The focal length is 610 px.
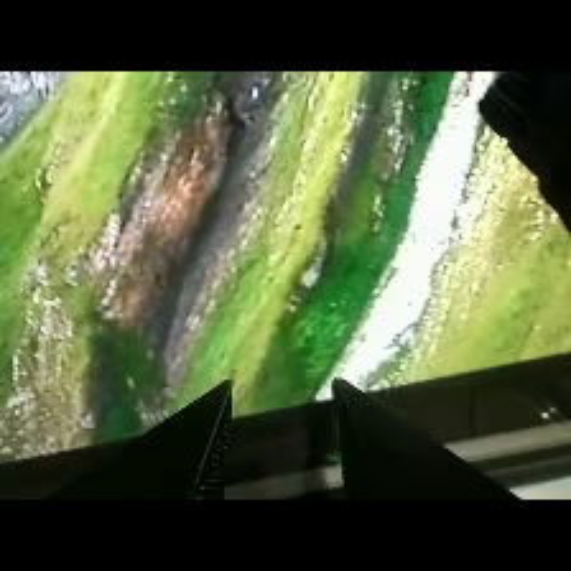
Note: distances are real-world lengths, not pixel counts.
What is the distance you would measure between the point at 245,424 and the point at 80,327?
11.0 cm

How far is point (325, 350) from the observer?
34.1 centimetres

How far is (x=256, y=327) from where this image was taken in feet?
1.123

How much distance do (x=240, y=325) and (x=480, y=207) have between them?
5.62 inches

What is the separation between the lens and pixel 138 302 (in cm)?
34.5

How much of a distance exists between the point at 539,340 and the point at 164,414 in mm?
213

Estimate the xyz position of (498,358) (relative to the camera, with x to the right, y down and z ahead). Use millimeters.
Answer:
(127, 34, 334)

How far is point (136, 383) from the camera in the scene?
1.159ft

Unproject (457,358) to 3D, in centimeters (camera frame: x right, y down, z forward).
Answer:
(10.5, 3.4, 33.6)

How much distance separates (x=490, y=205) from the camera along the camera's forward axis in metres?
0.320

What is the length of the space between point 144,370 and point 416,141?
19.5 cm

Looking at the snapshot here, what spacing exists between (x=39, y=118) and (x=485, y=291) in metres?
0.257

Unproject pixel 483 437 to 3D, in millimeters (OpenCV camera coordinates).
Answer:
(121, 79, 341)

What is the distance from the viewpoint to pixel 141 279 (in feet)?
1.124

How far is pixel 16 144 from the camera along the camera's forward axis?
33.4 cm

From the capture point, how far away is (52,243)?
1.125 feet

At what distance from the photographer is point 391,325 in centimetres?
33.6

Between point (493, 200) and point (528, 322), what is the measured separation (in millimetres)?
69
